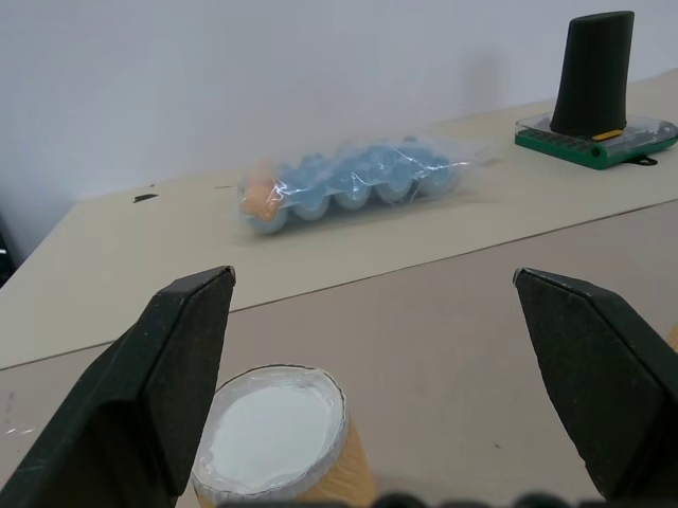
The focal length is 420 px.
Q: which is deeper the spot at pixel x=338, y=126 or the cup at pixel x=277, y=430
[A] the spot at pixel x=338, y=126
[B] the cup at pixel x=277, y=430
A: A
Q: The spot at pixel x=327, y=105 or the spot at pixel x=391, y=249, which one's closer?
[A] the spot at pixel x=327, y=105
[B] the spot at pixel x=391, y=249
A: B
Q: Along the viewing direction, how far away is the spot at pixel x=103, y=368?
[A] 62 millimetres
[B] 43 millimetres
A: A
